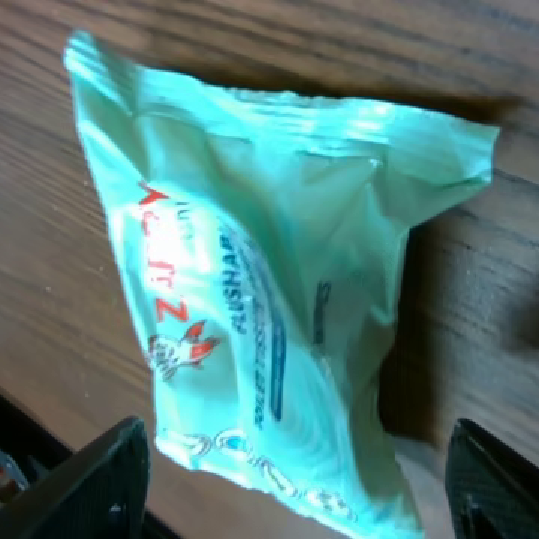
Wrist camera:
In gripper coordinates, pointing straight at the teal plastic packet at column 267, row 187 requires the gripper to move up.
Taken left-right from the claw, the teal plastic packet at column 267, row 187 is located 0.5 centimetres to the left.
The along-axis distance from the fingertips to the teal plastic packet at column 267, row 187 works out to 1.3 centimetres.
